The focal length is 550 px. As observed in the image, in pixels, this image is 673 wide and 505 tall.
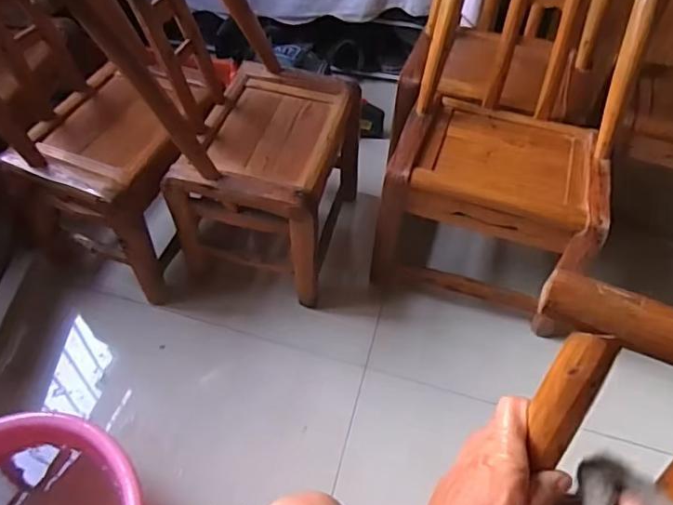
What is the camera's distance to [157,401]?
100.8 cm

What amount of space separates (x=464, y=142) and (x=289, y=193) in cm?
34.6

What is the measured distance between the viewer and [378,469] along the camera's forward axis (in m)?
0.95

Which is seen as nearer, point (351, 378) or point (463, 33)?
point (351, 378)

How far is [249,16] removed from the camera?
103.9 cm

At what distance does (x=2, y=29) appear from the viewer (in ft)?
3.03

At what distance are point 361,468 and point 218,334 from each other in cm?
37.1

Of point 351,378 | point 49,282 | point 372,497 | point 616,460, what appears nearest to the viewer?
point 616,460

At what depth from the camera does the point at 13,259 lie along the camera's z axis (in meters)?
1.08

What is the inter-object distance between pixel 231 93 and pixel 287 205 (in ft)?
1.13

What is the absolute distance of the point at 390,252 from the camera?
1084 mm

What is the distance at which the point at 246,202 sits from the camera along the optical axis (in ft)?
2.95

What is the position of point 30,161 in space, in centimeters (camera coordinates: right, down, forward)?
(-55.4, -16.5, 96.2)

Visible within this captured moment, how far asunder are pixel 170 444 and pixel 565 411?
735 millimetres

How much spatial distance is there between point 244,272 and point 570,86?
2.535 feet

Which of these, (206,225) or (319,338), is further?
(206,225)

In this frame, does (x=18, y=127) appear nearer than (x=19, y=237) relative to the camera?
Yes

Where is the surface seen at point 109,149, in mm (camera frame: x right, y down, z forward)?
(-431, -196, 1013)

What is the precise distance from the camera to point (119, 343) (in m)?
1.07

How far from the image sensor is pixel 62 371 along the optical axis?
2.17m

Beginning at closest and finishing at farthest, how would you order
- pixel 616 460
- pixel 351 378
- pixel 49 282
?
pixel 616 460 → pixel 351 378 → pixel 49 282

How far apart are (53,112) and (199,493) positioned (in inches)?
29.77

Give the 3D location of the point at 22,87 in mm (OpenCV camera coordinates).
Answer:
(-578, -303, 970)
